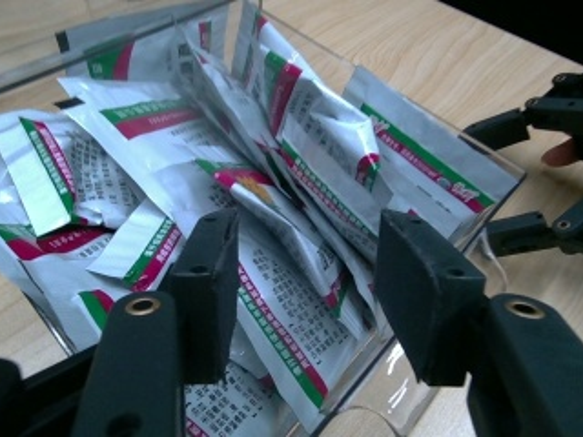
Q1. From the camera, how far is the spot at (514, 319) (cm)? A rough figure will do. Digits only.
A1. 6

Q2. From the camera, how far is the spot at (574, 277) (cm)? A rough figure will do. Digits only.
A2. 24

Q3. From the camera, how far is the spot at (543, 101) (cm)? A rough figure will do. Digits only.
A3. 26

Q4. From the camera, how far is the spot at (179, 248) (cm)? A rough figure will do. Digits only.
A4. 12

Q5. From the camera, how far is the spot at (414, 348) (cm)? A rough figure will do. Digits only.
A5. 8

Q6. From the camera, how far is the spot at (534, 59) (cm)? A rough figure will do. Digits only.
A6. 39

